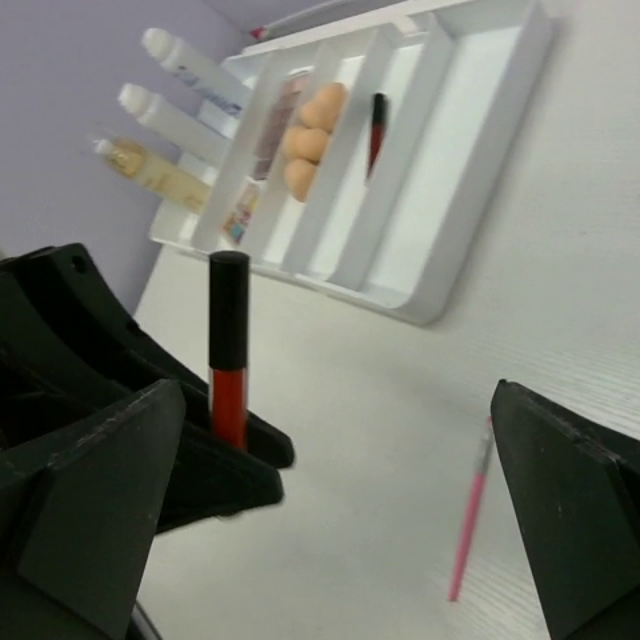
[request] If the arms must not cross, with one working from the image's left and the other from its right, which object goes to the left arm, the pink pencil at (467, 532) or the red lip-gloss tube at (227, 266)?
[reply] the red lip-gloss tube
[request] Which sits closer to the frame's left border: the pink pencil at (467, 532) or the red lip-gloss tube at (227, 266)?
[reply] the red lip-gloss tube
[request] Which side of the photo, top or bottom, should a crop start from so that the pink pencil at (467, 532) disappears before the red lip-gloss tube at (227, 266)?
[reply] bottom
